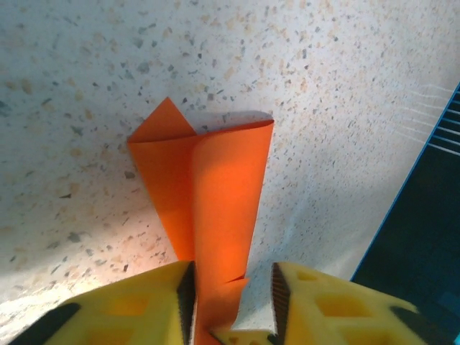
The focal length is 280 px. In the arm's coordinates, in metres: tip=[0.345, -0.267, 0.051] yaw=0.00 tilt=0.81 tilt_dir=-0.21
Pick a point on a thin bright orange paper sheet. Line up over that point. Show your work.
Thin bright orange paper sheet: at (203, 180)
Spot straight below the gripper: (169, 219)
Offset right in the image ≈ 0.018 m
Offset up in the image ≈ 0.012 m
Image right, in the arm's axes = (cos(yaw), sin(yaw)) = (cos(0.00), sin(0.00)) = (1.000, 0.000)
Image up, in the arm's axes = (-sin(yaw), cos(yaw)) = (0.000, 1.000)
Move = offset right × image right + offset up × image up = 0.018 × (1.000, 0.000) + 0.012 × (0.000, 1.000) = (0.018, 0.012) m
Target = tip + move = (0.345, -0.267) + (0.018, 0.012) = (0.363, -0.255) m
Length of the move = √(0.018² + 0.012²) = 0.022 m
Lined up to begin with (within 0.02 m)? 0.022 ≥ 0.02, so no
